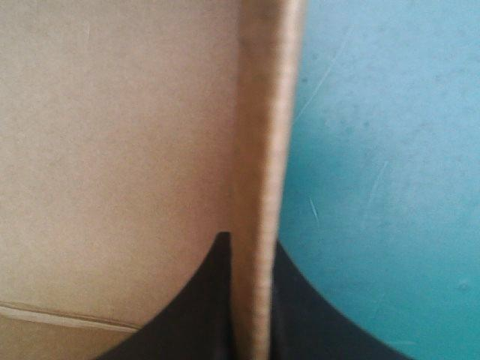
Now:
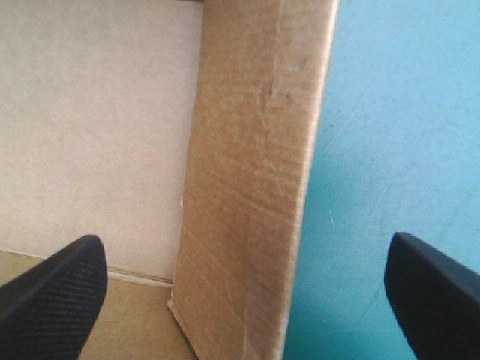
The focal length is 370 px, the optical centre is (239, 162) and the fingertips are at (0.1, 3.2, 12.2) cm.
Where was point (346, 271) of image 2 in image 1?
[338, 276]
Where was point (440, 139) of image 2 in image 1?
[463, 84]
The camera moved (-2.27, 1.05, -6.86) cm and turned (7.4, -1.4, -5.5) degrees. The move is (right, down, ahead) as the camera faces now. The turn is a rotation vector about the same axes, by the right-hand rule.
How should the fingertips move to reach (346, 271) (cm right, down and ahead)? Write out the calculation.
Match in image 1: (338, 276)
Lens distortion: small
Corrected for the turn = (338, 276) rotated by (-7.4, 1.4, 5.5) degrees = (339, 342)
Shift in y = 342 − 271 = 71 px
Pixels from centre = 342 − 162 = 180 px
Depth = (focal length × move down − pixels from centre × move ahead) ÷ shift = (370 × 1.05 − 180 × (-6.86)) ÷ 71 = (388.5 − (-1234.8)) ÷ 71 = 1623.3 ÷ 71 = 22.9 cm
Right of the camera = (x − centre x) × depth ÷ focal length = (346 − 239) × 22.9 ÷ 370 = 6.6 cm
Down from the camera = (y − centre y) × depth ÷ focal length = (271 − 162) × 22.9 ÷ 370 = 6.7 cm
Offset = (right, down, depth) − fingertips = (6.6, 6.7, 22.9) − (0.1, 3.2, 12.2) = (6.5, 3.5, 10.7) cm
Would closing now pinch that exact spot? no
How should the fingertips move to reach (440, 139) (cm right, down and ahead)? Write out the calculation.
Match in image 1: (463, 84)
Lens distortion: small
Corrected for the turn = (463, 84) rotated by (-7.4, 1.4, 5.5) degrees = (476, 154)
Shift in x = 476 − 440 = 36 px
Pixels from centre = 476 − 239 = 237 px
Depth = (focal length × move right − pixels from centre × move ahead) ÷ shift = (370 × (-2.27) − 237 × (-6.86)) ÷ 36 = (-839.9 − (-1625.82)) ÷ 36 = 785.92 ÷ 36 = 21.8 cm
Right of the camera = (x − centre x) × depth ÷ focal length = (440 − 239) × 21.8 ÷ 370 = 11.8 cm
Down from the camera = (y − centre y) × depth ÷ focal length = (139 − 162) × 21.8 ÷ 370 = -1.4 cm
Offset = (right, down, depth) − fingertips = (11.8, -1.4, 21.8) − (0.1, 3.2, 12.2) = (11.7, -4.6, 9.6) cm
Would closing now pinch that exact spot? no
